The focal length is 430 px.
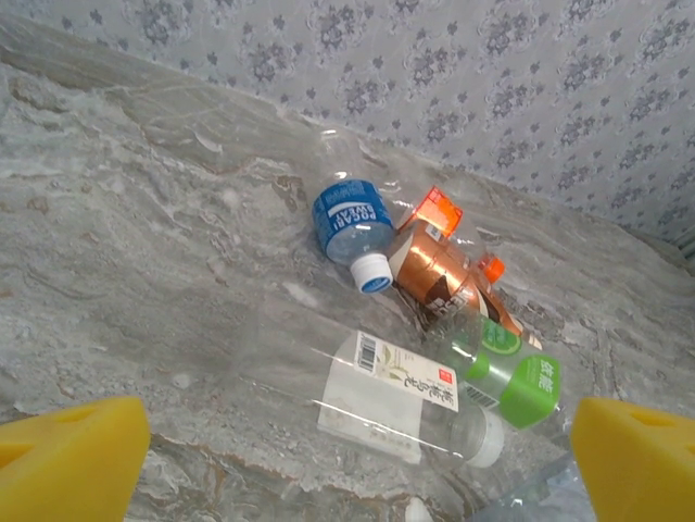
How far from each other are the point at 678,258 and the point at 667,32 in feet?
1.275

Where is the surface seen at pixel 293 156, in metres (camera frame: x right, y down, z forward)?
(-0.062, -0.111, 0.450)

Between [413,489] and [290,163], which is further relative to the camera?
[290,163]

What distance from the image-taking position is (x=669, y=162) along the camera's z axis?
2.037ft

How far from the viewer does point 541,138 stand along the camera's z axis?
1.888 feet

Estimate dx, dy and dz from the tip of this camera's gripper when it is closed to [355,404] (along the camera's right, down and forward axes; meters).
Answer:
(0.001, 0.069, 0.219)

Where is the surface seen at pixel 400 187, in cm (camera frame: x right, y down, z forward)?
(4.5, -7.1, 40.8)

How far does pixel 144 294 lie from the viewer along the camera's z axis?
29.6 cm

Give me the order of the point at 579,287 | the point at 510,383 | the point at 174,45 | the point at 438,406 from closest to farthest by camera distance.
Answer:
1. the point at 438,406
2. the point at 510,383
3. the point at 174,45
4. the point at 579,287

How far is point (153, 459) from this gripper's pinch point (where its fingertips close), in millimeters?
203

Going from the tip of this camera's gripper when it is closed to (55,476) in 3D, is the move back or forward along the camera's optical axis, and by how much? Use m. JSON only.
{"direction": "back", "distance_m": 0.025}

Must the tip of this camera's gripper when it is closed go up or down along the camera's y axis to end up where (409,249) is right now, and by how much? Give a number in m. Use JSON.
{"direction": "up", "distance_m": 0.045}

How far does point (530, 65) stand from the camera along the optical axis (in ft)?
1.625

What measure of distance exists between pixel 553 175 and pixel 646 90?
15.1 cm

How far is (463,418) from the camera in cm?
31.5

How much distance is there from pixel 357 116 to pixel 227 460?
42.1 centimetres

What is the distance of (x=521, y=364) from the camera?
12.74 inches

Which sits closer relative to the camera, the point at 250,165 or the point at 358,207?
the point at 358,207

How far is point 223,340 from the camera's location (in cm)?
29.9

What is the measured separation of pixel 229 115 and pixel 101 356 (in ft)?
0.925

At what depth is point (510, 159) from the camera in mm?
602

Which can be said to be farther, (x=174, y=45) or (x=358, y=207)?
(x=174, y=45)

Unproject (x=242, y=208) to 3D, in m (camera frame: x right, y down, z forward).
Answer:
(-0.098, -0.047, 0.379)

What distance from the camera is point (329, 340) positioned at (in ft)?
1.094

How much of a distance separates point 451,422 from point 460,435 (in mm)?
17

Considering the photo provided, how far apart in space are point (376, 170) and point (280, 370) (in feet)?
0.910

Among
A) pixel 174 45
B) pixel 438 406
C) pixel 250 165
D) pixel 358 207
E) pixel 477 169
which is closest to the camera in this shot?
pixel 438 406
